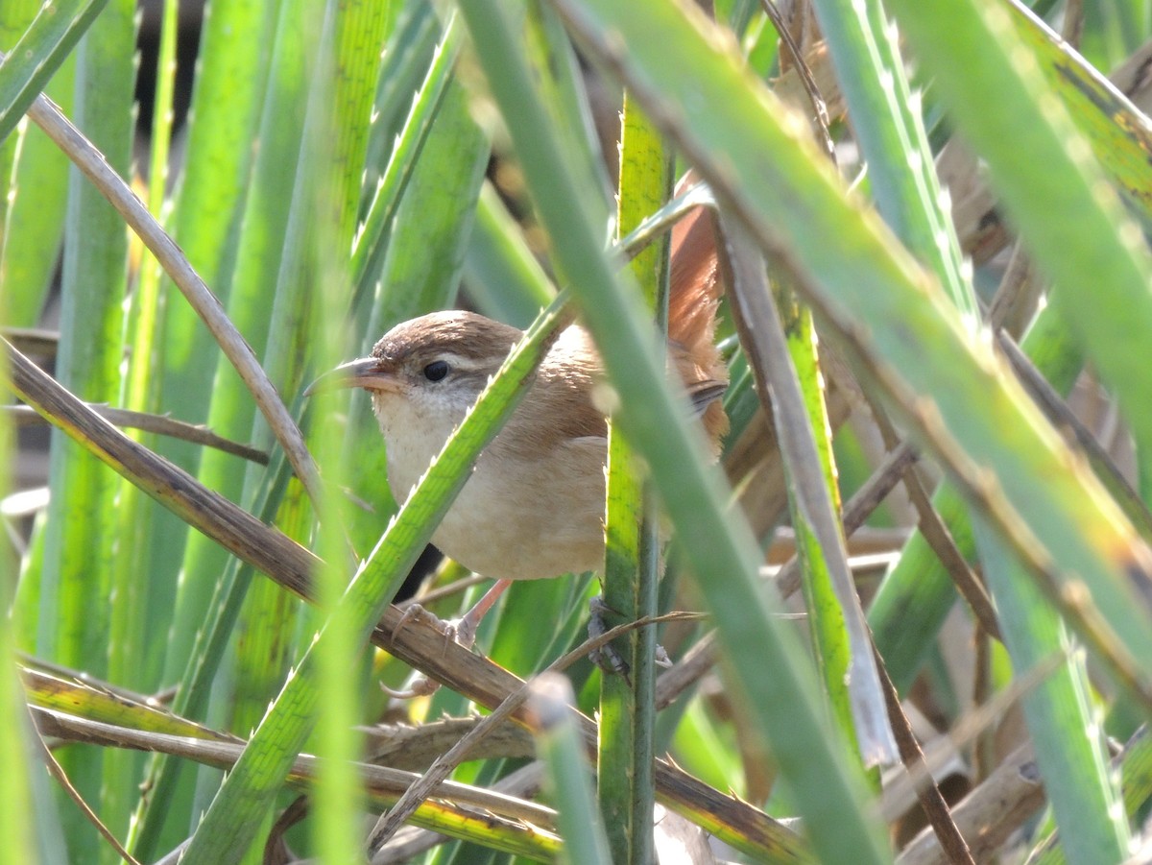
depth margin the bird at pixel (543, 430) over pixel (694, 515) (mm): 198
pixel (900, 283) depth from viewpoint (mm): 224
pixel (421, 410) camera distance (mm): 425
